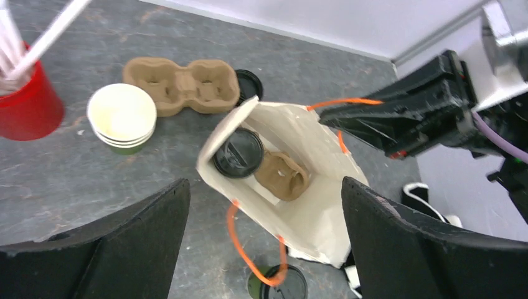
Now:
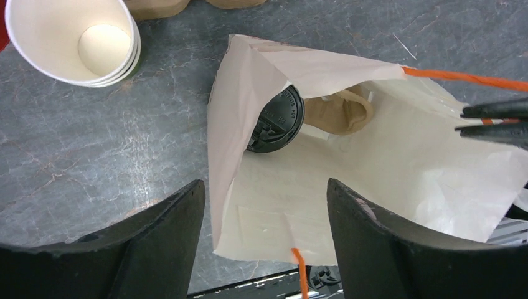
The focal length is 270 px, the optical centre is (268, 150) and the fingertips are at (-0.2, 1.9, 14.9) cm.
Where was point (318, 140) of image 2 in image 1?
[271, 204]
